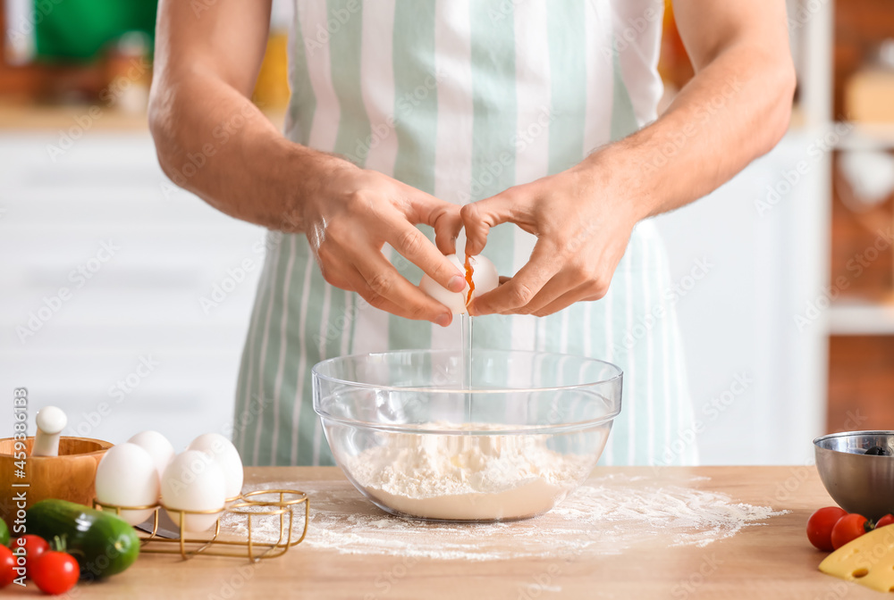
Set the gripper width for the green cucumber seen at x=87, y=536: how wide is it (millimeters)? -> 43 millimetres
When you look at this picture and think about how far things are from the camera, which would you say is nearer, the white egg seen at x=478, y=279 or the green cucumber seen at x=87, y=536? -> the green cucumber
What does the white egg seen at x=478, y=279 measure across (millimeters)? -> 44 millimetres
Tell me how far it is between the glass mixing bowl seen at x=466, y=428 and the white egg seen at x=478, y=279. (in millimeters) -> 117 millimetres
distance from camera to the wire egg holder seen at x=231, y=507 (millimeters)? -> 1005 millimetres
